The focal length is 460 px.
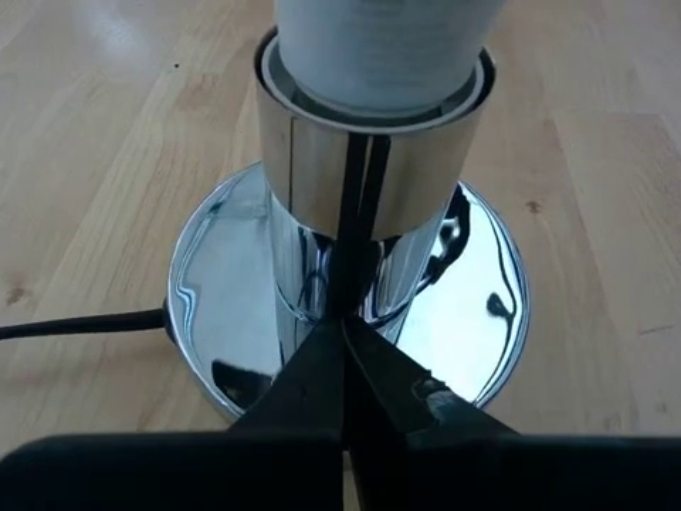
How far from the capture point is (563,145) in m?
0.19

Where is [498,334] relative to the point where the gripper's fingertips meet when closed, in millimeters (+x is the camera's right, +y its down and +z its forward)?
(42, 1, 17)

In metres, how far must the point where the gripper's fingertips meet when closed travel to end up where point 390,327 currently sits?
0.01

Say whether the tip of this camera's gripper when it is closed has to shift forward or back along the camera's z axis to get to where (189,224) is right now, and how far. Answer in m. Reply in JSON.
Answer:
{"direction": "forward", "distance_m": 0.026}

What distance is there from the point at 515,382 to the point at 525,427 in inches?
0.47

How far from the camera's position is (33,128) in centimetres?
17.9

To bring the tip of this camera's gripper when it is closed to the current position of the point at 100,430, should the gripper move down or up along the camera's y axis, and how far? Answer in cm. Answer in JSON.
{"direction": "down", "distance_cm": 2.7}

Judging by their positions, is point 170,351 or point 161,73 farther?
point 161,73

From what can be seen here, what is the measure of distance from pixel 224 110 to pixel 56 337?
11.1cm

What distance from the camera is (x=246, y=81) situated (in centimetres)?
20.3

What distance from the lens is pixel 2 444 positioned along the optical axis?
10.9 centimetres

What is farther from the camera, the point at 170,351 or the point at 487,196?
the point at 487,196

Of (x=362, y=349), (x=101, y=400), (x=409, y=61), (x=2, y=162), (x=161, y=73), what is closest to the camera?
(x=409, y=61)

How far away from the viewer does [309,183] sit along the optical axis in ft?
0.25

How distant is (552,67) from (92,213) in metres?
0.21

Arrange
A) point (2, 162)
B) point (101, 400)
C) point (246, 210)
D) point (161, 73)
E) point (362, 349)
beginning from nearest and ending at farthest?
1. point (362, 349)
2. point (101, 400)
3. point (246, 210)
4. point (2, 162)
5. point (161, 73)

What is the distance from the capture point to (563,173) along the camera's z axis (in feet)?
0.58

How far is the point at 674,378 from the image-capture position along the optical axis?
13.3 cm

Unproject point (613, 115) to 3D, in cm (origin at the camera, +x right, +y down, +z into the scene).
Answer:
(11.2, -5.7, 19.9)

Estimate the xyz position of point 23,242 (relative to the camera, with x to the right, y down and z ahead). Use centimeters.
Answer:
(-10.8, -0.5, 14.6)

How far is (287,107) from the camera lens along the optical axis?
0.07 metres

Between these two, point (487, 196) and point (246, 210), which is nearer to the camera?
point (246, 210)

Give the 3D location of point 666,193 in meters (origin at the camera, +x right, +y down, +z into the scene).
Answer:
(0.115, -0.022, 0.174)

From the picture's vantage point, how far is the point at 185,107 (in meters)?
0.19

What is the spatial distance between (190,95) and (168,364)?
12.3 centimetres

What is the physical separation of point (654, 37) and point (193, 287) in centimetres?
24.9
